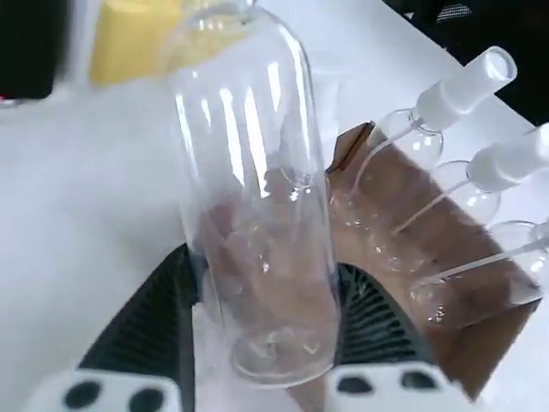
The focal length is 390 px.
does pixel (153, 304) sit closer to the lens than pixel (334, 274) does yes
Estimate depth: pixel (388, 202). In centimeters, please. Estimated at 27.0 centimetres.
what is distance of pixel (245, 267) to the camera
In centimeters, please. Close to 11.7 centimetres.
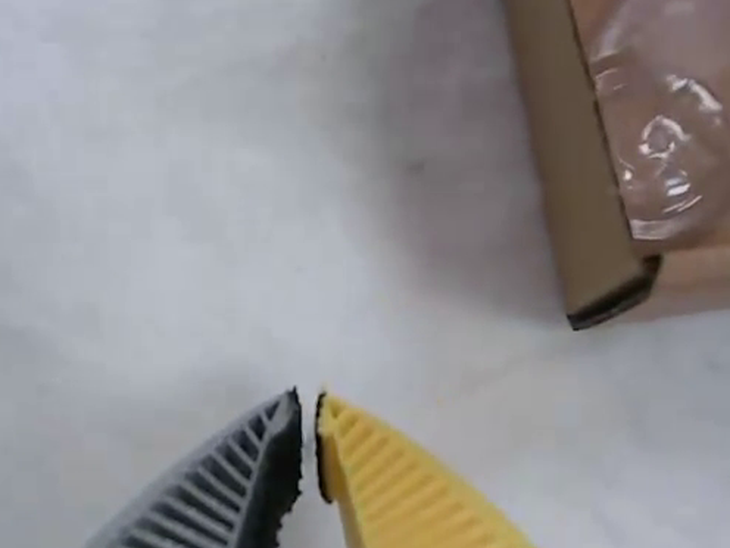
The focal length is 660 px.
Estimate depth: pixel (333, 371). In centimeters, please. Estimated at 14.7 centimetres.
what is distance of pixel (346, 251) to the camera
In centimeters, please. Close to 15.1 centimetres.
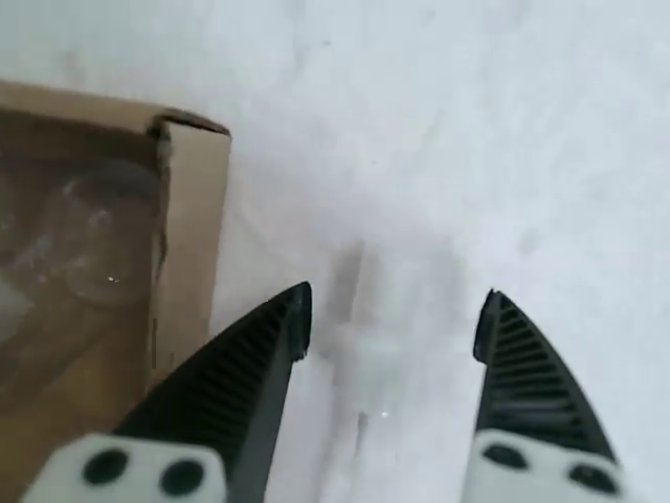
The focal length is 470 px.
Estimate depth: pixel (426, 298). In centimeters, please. Estimated at 14.5 centimetres.
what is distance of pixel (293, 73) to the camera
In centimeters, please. Close to 13.6 centimetres.
